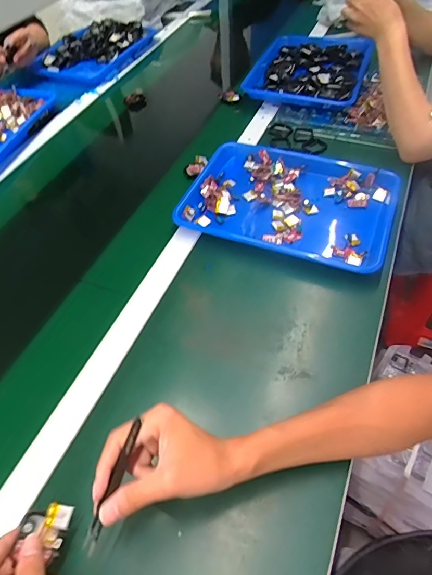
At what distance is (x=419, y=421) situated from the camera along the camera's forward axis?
414 millimetres

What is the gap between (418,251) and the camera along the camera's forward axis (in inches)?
37.63

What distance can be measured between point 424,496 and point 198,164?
0.817 meters

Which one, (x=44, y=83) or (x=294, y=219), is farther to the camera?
(x=44, y=83)

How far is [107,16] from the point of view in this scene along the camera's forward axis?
4.027 feet

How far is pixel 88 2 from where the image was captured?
120.6 cm

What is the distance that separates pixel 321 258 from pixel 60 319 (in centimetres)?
38.9

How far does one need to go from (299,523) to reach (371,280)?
337 mm

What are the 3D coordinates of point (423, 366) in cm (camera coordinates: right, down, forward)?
(52.5, 20.0, 104.6)

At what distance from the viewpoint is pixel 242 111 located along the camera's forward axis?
0.931 meters

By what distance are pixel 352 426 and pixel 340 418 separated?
0.048ft

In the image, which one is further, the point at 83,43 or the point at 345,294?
the point at 83,43

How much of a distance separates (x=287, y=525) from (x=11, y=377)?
1.340 ft

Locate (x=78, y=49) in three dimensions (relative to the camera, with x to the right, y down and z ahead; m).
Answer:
(-0.374, -0.649, 1.130)

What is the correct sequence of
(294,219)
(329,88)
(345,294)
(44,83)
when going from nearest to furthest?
(345,294)
(294,219)
(329,88)
(44,83)

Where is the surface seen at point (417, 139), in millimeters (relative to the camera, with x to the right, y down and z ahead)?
(359, -264, 738)

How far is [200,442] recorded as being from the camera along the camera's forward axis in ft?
1.255

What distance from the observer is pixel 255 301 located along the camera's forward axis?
58.7cm

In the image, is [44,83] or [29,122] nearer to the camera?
[29,122]

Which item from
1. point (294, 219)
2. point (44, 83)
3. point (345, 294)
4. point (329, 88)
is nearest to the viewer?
point (345, 294)

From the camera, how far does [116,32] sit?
1171mm

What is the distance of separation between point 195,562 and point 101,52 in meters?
1.182

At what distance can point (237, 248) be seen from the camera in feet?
2.156
